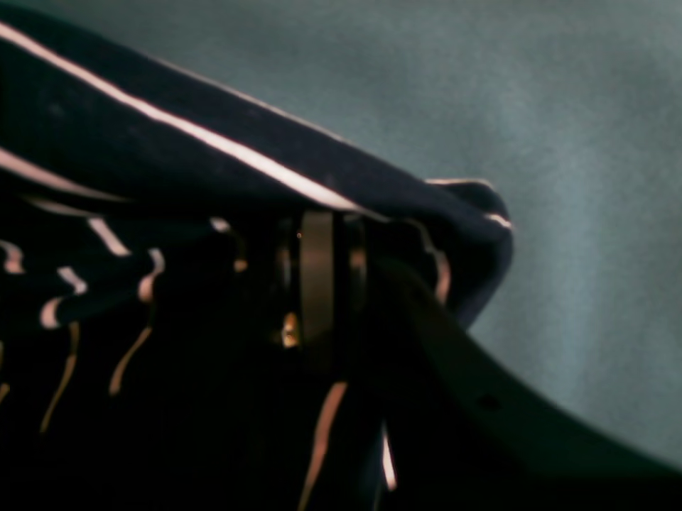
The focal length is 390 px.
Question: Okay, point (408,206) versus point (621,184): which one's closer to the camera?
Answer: point (408,206)

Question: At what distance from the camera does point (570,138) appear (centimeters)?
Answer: 14.2cm

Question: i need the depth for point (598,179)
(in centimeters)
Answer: 14.4cm

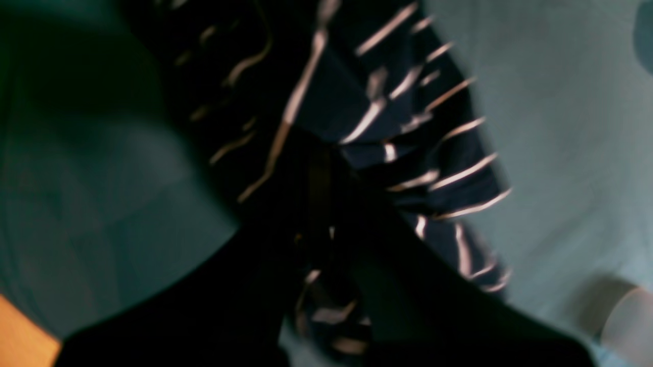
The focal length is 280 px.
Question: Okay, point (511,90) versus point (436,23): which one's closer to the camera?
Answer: point (436,23)

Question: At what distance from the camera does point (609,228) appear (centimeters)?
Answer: 24.5cm

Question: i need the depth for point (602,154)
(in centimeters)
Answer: 21.9cm

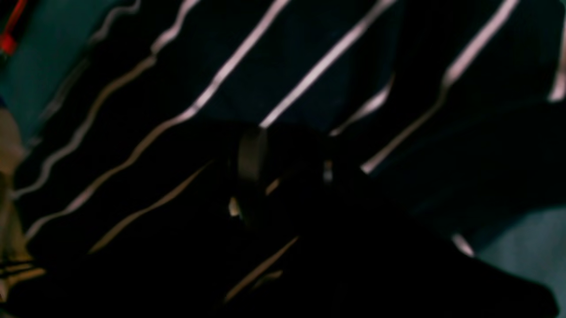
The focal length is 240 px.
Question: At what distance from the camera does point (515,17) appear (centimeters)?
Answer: 9.7cm

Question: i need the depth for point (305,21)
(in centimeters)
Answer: 11.9cm

